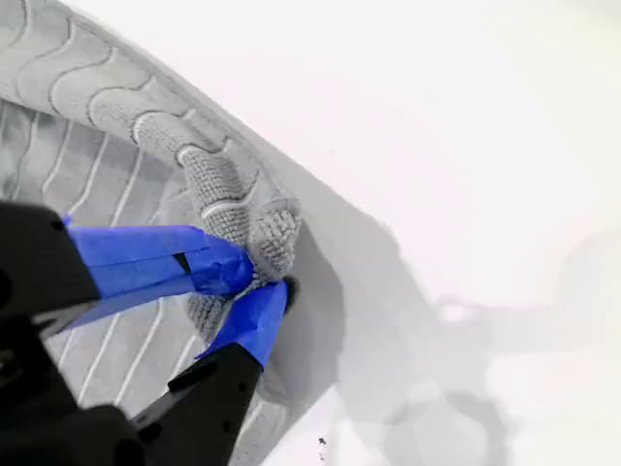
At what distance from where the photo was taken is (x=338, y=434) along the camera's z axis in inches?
8.63

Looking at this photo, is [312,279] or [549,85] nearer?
[549,85]

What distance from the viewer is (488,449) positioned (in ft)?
0.62

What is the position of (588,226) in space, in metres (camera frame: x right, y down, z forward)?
(0.098, -0.002, 0.158)

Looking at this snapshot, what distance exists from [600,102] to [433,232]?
72 mm

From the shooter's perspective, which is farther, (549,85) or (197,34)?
(197,34)

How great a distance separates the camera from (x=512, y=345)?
178 mm

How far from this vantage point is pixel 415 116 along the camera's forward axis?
17.3 centimetres

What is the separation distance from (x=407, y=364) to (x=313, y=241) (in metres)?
0.07

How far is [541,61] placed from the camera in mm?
153

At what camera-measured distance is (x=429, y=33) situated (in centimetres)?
16.5

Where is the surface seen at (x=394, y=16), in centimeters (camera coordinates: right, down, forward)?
(3.1, -8.3, 16.9)

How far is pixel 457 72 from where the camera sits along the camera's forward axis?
0.537 ft

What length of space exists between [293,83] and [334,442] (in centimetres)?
17.4

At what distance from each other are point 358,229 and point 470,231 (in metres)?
0.05

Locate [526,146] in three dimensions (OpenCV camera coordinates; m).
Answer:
(0.077, -0.031, 0.160)

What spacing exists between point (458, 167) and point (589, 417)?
0.11 meters

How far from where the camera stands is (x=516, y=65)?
0.16 m

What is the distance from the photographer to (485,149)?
166mm

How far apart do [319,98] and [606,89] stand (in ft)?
0.34
